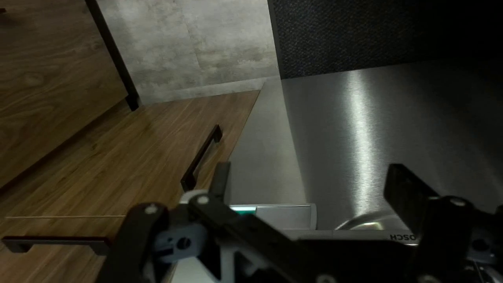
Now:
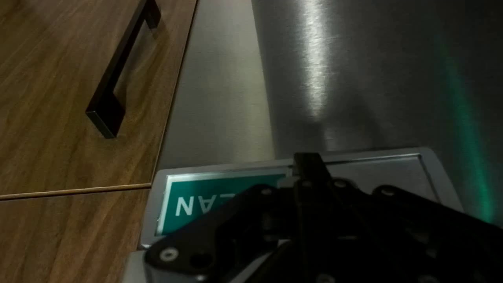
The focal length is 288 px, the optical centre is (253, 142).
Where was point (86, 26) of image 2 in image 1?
[183, 139]
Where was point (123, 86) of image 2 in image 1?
[197, 171]
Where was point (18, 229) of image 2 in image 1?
hidden
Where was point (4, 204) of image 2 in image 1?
hidden
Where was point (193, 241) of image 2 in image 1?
on the gripper
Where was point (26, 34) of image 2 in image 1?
[152, 142]
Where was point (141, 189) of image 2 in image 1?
hidden
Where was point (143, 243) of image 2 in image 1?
hidden
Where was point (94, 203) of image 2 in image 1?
hidden
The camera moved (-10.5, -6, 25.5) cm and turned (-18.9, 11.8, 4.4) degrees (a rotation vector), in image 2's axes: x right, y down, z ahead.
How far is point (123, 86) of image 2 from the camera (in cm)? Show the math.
Match in image 1: (197, 171)
Lens distortion: small
With the camera's turn undone = (197, 171) rotated by (18.9, -11.8, -4.4) degrees = (128, 80)
Shift in y = 80 − 86 = -6 px, too small to triangulate
Estimated depth ≈ 30.3 cm
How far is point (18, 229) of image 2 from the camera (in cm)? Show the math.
Match in image 1: hidden, so can't triangulate
Estimated depth ≈ 21.3 cm
